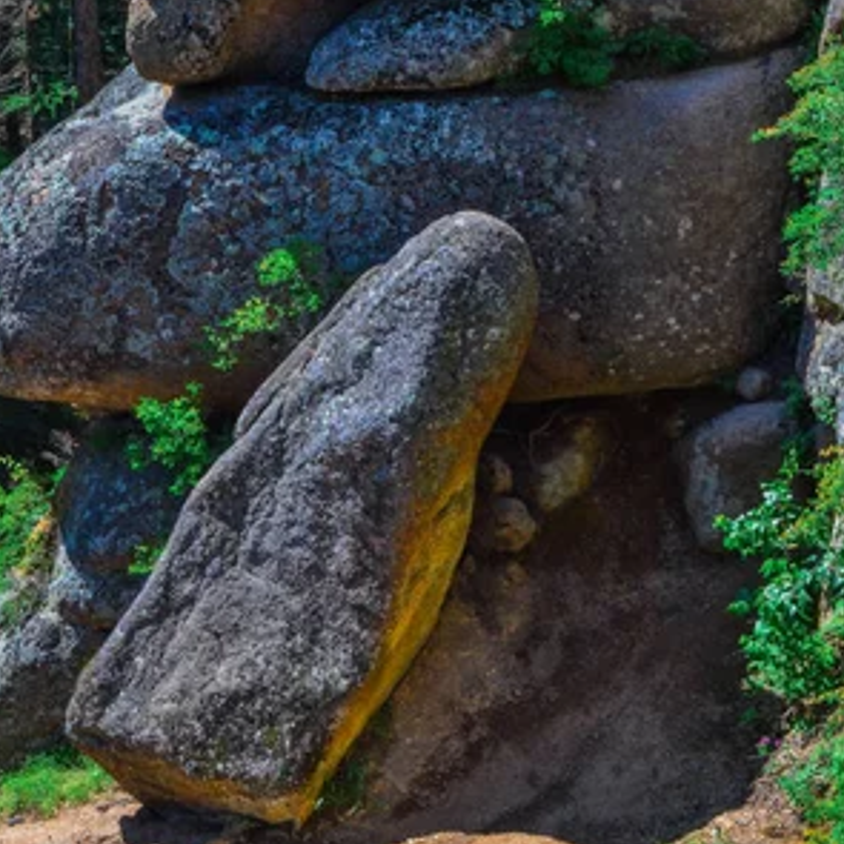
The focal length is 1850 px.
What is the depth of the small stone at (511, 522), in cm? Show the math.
Edges: (510, 496), (510, 555)
Actual size: about 33.6 cm
Size in pixels = 555 - 496 = 59 px
Depth = focal length * actual size / size in pixels = 1850 * 33.6 / 59 = 1053.6 cm
